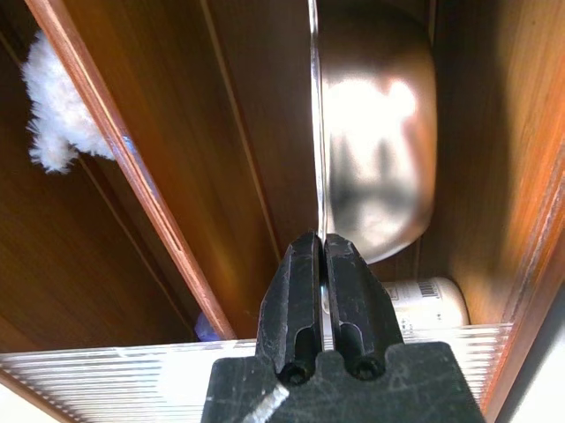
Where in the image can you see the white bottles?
(427,304)

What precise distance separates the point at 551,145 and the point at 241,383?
13.1cm

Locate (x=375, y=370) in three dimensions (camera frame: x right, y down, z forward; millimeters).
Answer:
(18, 30, 65)

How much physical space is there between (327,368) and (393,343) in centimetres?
1.7

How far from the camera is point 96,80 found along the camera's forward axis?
0.428ft

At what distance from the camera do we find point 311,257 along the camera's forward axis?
94 millimetres

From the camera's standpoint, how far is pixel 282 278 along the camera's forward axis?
0.087 m

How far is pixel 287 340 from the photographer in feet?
0.227

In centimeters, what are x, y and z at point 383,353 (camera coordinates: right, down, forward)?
(2.0, 2.7, 6.6)

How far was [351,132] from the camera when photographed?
11.7 cm

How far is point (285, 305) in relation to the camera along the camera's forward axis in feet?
0.255

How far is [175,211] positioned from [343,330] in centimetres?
12.3

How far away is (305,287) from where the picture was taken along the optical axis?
8.2 centimetres

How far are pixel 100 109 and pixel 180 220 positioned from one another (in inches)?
2.52

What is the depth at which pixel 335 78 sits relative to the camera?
4.64 inches

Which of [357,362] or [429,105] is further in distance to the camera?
[429,105]

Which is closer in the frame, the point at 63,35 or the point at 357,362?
the point at 357,362
